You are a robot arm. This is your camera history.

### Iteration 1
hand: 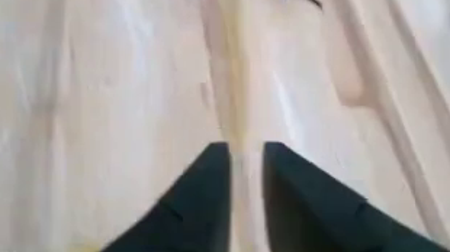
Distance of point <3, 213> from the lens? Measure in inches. ~8.8 in.
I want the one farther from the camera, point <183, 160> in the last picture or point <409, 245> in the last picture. Point <183, 160> in the last picture.

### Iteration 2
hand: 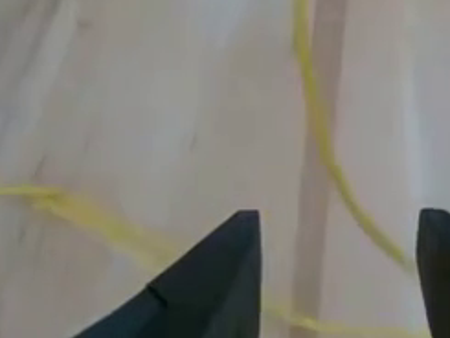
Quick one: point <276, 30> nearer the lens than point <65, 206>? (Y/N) N.
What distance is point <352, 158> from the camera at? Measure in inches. ~8.5 in.
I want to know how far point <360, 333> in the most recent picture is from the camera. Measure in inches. ~7.2 in.

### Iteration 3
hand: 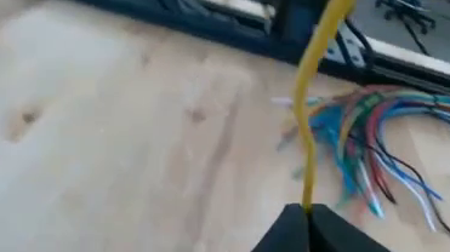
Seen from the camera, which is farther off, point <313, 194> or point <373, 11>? Point <373, 11>.

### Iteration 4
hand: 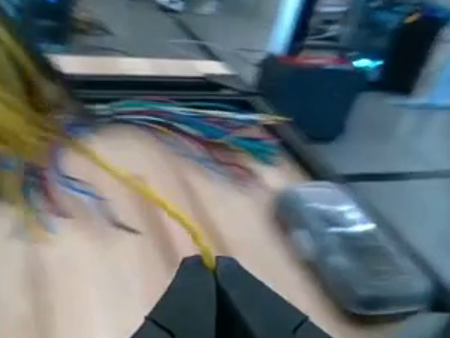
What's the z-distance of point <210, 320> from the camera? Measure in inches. ~2.8 in.
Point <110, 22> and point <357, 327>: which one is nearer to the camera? Point <357, 327>.
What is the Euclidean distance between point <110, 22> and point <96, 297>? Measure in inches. ~117.3 in.
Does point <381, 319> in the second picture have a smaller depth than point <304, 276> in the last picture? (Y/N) Y.
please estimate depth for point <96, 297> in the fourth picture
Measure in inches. ~13.2 in.
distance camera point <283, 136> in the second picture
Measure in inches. ~8.3 in.
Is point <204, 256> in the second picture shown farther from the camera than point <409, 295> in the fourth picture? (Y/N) N.
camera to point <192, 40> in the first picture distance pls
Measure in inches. ~12.0 in.
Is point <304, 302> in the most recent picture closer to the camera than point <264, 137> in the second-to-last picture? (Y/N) N.
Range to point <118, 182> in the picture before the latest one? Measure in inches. ~9.5 in.
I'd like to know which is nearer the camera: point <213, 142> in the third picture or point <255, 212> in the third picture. Point <255, 212> in the third picture.
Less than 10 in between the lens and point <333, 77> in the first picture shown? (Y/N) N.
